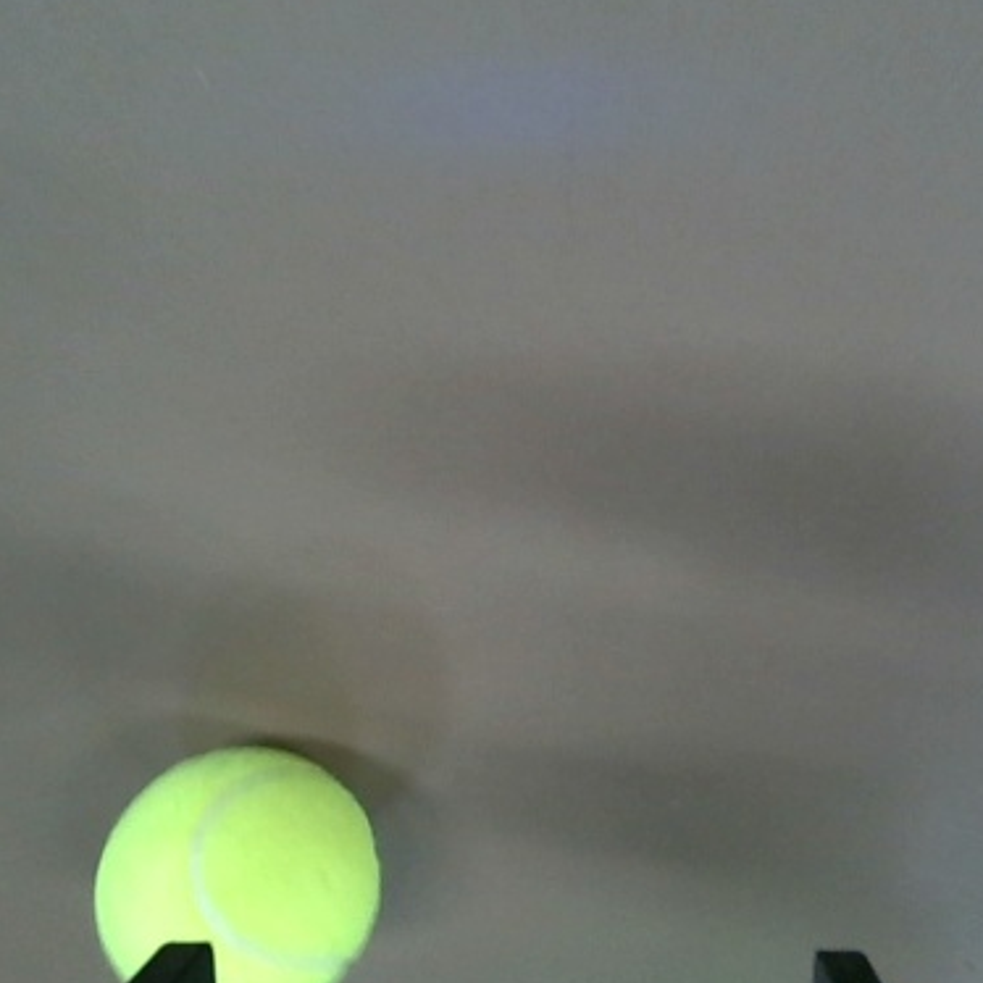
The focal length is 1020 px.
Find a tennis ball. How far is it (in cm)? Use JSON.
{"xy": [243, 852], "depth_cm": 23.9}
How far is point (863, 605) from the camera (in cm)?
24.2
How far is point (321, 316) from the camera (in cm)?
20.9
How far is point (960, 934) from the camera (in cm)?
29.5
